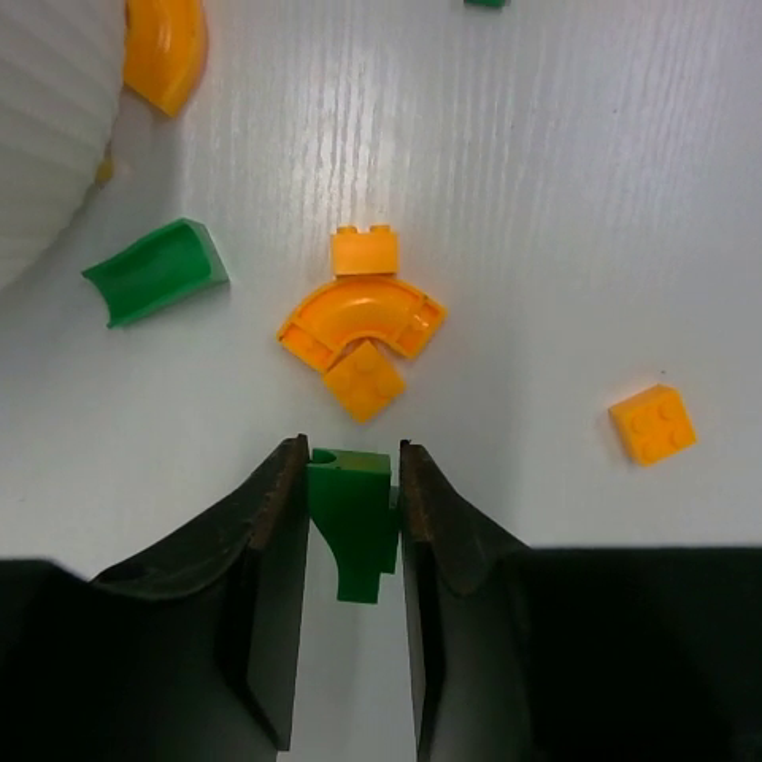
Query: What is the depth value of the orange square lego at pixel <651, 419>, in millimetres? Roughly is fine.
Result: 162 millimetres
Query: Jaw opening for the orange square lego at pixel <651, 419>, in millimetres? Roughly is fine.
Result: 17 millimetres
